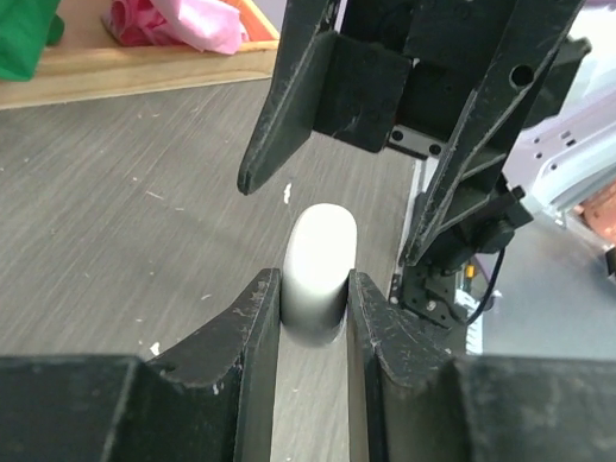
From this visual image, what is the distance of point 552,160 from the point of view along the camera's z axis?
0.437m

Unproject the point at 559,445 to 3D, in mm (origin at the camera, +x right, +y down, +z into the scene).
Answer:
(17, 14, 31)

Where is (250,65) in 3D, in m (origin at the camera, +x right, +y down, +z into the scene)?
(-0.074, -0.212, 0.595)

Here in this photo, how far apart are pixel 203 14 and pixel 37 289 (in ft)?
0.980

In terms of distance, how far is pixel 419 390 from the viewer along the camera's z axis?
46mm

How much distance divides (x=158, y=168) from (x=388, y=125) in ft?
1.025

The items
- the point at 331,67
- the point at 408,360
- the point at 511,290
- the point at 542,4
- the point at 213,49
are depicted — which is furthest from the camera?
the point at 511,290

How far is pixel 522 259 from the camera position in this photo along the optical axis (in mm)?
680

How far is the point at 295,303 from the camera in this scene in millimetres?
136

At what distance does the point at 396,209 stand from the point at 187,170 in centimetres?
27.5

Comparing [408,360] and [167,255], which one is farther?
[167,255]

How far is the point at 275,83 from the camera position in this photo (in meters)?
0.178

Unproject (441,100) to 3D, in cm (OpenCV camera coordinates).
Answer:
(6.4, -6.2, 21.9)

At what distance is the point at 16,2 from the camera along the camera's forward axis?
0.334 metres

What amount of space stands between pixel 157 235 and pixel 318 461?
238mm

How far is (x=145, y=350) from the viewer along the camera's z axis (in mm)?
364

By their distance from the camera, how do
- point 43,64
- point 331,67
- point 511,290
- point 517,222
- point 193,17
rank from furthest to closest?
point 511,290
point 517,222
point 193,17
point 43,64
point 331,67

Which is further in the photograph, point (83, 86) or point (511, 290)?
point (511, 290)

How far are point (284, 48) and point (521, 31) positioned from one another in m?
0.088

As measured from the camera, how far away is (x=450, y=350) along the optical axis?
508 millimetres

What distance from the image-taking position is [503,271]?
25.28 inches

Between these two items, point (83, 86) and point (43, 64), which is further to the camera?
point (83, 86)

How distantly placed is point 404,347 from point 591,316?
0.725 meters
